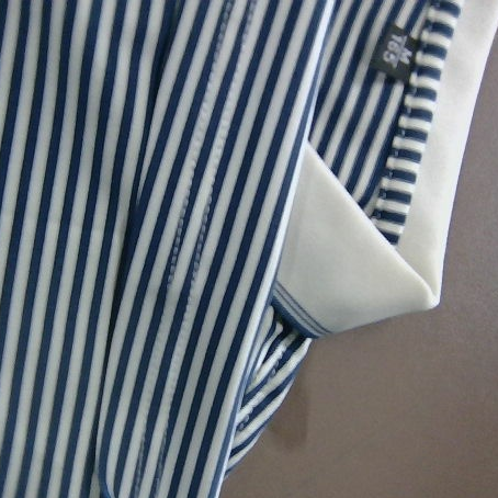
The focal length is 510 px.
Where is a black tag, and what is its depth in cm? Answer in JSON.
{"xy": [395, 54], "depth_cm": 15.8}
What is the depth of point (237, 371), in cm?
14.8
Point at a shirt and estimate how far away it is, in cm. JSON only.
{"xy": [114, 205], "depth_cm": 14.6}
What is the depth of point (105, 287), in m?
0.15
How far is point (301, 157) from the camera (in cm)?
14.8
